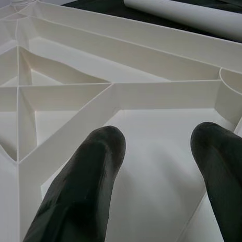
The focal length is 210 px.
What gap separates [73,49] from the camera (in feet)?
1.039

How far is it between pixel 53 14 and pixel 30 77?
0.154 meters

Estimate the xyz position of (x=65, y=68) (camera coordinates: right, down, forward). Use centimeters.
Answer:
(-6.1, -5.8, 24.3)

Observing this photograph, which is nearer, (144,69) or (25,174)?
(25,174)

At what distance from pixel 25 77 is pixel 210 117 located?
21.1 centimetres

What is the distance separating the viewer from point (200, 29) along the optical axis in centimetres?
31.3

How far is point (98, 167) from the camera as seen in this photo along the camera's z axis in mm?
65

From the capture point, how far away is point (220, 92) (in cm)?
17.3

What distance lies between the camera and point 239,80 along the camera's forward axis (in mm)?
177

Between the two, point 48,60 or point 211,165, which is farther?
point 48,60

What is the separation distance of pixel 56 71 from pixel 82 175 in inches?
8.56

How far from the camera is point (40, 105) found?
0.710ft

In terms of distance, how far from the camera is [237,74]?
17.6 cm

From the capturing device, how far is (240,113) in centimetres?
16.5

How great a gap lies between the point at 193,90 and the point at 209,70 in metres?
0.030

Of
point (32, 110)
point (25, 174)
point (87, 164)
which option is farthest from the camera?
point (32, 110)

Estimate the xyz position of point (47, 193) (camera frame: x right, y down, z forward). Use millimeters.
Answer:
(-22, 22, 67)
